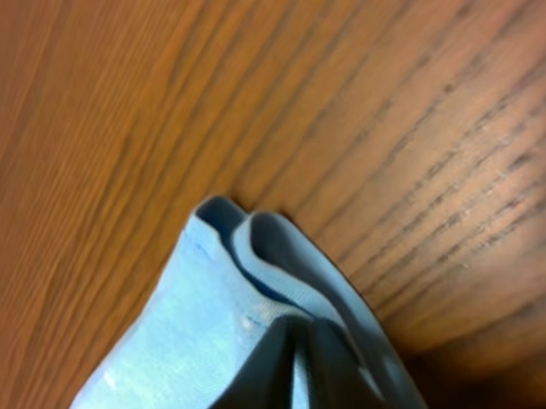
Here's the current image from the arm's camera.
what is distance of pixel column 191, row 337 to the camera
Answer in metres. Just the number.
0.126
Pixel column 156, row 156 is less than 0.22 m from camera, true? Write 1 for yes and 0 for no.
1
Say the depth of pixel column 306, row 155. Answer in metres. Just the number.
0.102
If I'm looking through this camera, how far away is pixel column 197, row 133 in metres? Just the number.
0.131
